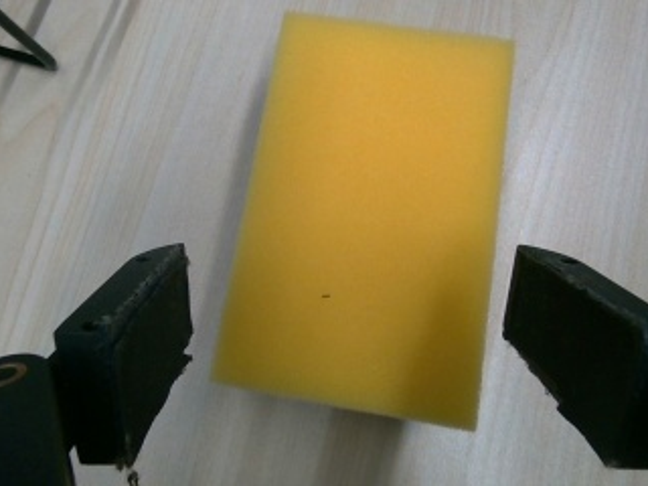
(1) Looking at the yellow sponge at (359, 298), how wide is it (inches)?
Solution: around 2.7 in
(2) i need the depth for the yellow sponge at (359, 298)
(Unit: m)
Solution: around 0.117 m
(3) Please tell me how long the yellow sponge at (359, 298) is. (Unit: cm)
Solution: around 10.9 cm
